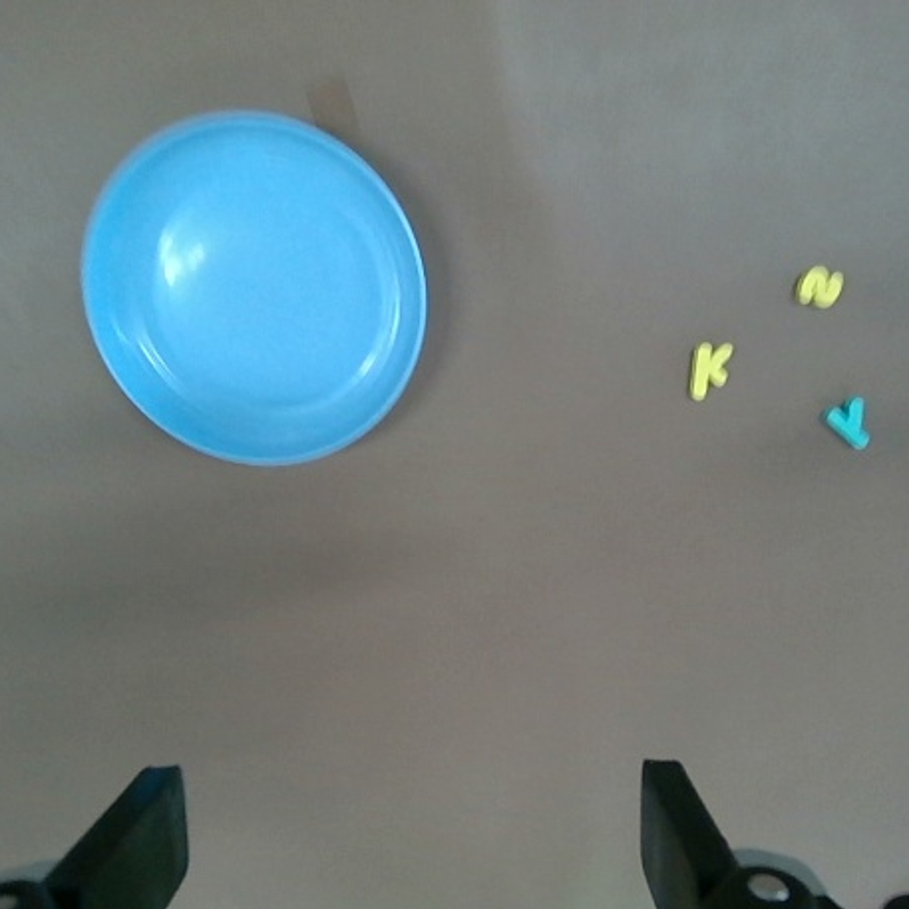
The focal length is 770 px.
Operator: need to line the fingers up with the blue plate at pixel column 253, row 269, which way, left or right? Answer in JSON.
Robot: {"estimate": "left"}
Operator: need the TCP aimed at the blue plate, camera frame up or down? Answer in JSON.
Robot: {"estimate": "up"}
Operator: From the tips of the fingers, how far forward along the approach axis is the blue plate? (Unit: centimeters) Answer in JSON.
Robot: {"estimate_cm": 31.2}
